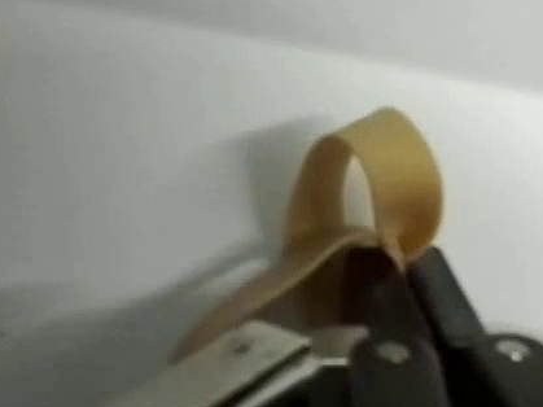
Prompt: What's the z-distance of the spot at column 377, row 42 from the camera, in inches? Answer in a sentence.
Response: Relative to the camera, the spot at column 377, row 42 sits at a depth of 6.7 in.

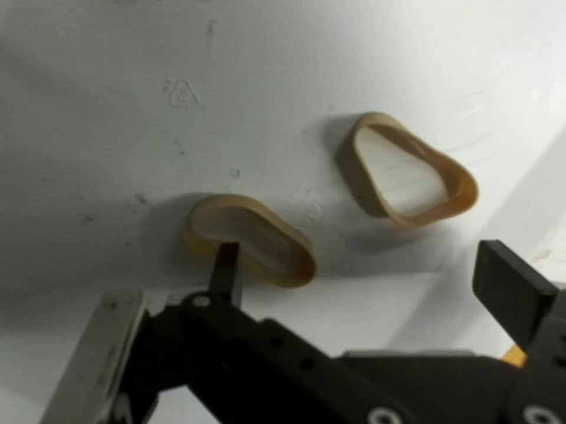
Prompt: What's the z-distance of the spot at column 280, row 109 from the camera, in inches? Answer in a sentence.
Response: Relative to the camera, the spot at column 280, row 109 sits at a depth of 6.2 in.

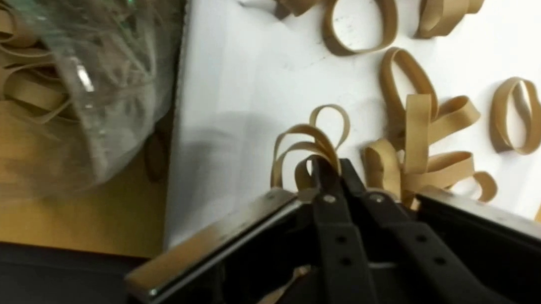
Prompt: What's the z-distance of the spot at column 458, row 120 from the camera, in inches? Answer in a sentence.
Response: Relative to the camera, the spot at column 458, row 120 sits at a depth of 8.8 in.

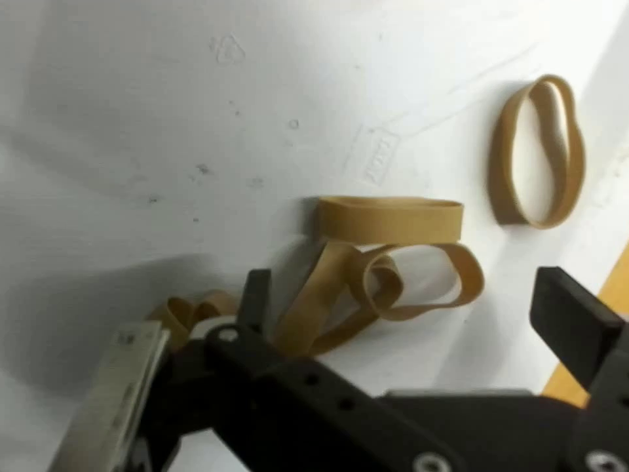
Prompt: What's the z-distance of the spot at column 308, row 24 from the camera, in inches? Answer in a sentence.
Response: Relative to the camera, the spot at column 308, row 24 sits at a depth of 6.6 in.

